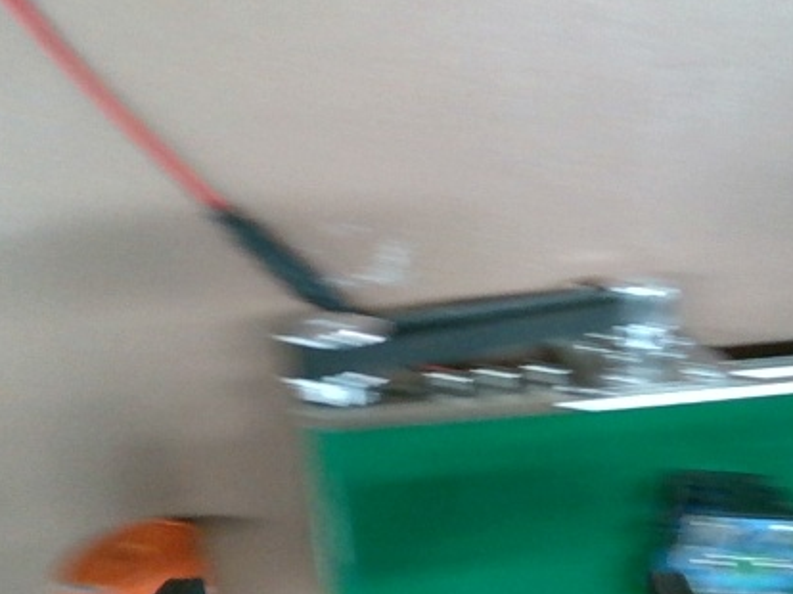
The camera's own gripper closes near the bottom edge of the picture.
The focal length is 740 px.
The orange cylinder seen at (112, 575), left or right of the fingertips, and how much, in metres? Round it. left 0.12m
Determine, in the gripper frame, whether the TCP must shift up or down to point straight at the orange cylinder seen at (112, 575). down
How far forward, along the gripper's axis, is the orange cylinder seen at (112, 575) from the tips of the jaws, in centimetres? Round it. 9cm
